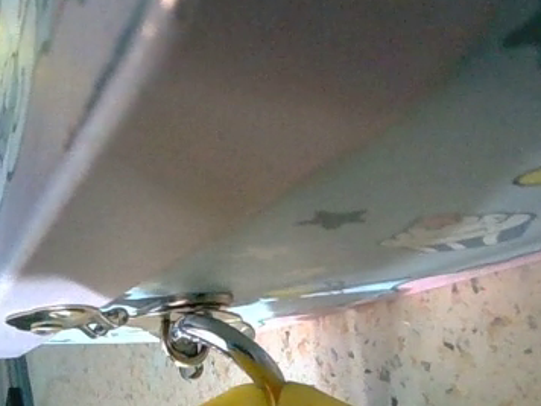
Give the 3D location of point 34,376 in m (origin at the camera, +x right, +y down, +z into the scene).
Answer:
(-0.199, 0.146, 0.498)

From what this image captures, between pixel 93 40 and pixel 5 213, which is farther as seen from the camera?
pixel 5 213

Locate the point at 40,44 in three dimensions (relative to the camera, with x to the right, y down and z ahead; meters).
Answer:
(-0.025, -0.017, 0.065)

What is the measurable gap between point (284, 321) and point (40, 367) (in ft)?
1.327

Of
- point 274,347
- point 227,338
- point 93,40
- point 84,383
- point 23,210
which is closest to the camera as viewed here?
point 93,40

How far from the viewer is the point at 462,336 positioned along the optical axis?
0.337 ft

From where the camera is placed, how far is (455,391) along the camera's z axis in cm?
10.3

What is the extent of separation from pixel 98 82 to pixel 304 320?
0.348 feet

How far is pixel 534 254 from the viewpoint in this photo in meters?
0.088

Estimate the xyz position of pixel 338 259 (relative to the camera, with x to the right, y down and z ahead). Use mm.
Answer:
(9, 8, 84)

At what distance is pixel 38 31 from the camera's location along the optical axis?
65 mm

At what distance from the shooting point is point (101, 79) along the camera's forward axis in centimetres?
4.6

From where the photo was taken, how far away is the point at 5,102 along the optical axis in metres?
0.087

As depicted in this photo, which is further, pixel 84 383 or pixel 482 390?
pixel 84 383

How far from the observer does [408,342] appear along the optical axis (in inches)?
4.49

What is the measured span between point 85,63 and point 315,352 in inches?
4.21

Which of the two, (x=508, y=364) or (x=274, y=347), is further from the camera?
(x=274, y=347)

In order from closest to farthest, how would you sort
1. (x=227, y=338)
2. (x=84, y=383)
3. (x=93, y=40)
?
(x=93, y=40) < (x=227, y=338) < (x=84, y=383)

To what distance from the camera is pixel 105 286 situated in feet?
0.279

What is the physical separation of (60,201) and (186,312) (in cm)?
4.4

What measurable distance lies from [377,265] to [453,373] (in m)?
0.029

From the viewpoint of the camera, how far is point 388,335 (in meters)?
0.119
